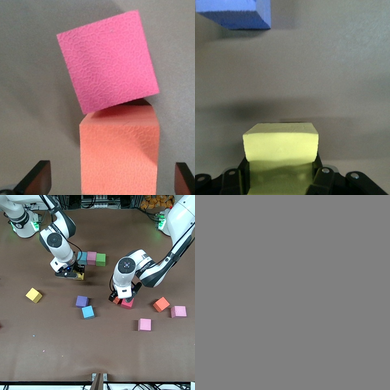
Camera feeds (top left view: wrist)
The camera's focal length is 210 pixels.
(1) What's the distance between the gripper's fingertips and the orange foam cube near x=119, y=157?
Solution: About 1.6 centimeters
